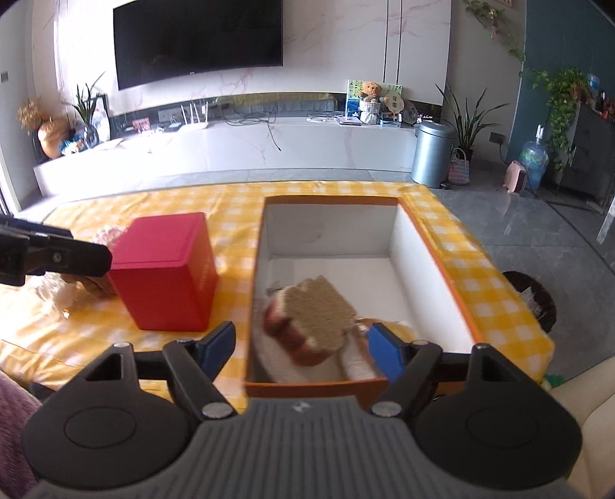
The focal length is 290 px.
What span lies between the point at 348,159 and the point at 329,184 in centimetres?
121.7

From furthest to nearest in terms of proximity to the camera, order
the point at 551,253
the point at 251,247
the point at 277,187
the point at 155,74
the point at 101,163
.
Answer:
1. the point at 101,163
2. the point at 155,74
3. the point at 551,253
4. the point at 277,187
5. the point at 251,247

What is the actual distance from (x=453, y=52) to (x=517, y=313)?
6.819 ft

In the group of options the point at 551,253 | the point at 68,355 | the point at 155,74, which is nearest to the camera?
the point at 68,355

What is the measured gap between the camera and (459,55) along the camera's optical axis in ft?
4.887

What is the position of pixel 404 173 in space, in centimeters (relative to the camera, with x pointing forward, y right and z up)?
(184.9, 69.2, 59.4)

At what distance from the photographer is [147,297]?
1.049ft

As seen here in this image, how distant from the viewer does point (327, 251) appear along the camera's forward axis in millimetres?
483

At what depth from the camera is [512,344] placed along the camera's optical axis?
33.4cm

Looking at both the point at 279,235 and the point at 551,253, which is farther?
the point at 551,253

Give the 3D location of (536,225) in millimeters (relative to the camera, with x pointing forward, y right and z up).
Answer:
(1411, 1513, 217)

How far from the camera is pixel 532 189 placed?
1.846m

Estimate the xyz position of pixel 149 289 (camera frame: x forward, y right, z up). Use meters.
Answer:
(0.312, -0.186, -0.036)

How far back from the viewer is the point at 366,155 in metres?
1.798

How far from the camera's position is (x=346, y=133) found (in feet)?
5.600

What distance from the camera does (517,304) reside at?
39.6 centimetres

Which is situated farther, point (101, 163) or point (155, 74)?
point (101, 163)

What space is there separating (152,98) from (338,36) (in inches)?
54.48

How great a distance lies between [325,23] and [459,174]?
1.365 m

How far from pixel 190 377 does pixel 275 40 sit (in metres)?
1.936

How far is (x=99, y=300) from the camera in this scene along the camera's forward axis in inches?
15.60

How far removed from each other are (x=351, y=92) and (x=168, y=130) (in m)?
1.286

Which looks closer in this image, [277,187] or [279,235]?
[279,235]
